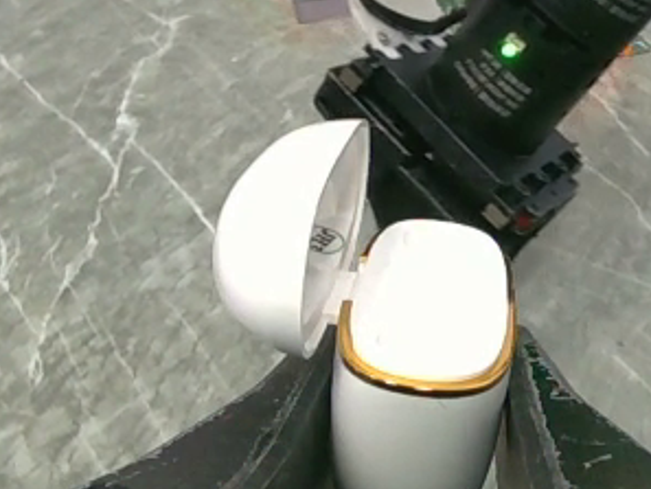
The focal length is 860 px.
Q1. How far is the point at x=612, y=148 from where the picture was taken in cm? No need to be exact. Tell me briefly.
A1. About 55cm.

Q2. Quick one: depth of the point at x=14, y=474 in cm? No need to be exact. Tell me briefly.
A2. The point at x=14, y=474 sits about 38cm away.

Q3. Tell me the distance from the viewpoint to the point at x=498, y=31. (Unit: cm) No need to be exact. Tell me briefly.
A3. Somewhere near 31cm.

Q4. The point at x=213, y=145 or the point at x=568, y=255: which one is nearer the camera? Tell me briefly.
A4. Pretty sure it's the point at x=568, y=255.

Q5. The point at x=14, y=474 from the point at x=498, y=31, distance in cm? No need to be exact. Tell me briefly.
A5. 27cm

Q6. Measured from the camera, is the point at x=310, y=400 farther than the point at x=566, y=242?
A6. No

Q7. How far are the point at x=213, y=145 and the point at x=612, y=148 from each other in cm? No need to be exact. Tell me briefly.
A7. The distance is about 26cm.

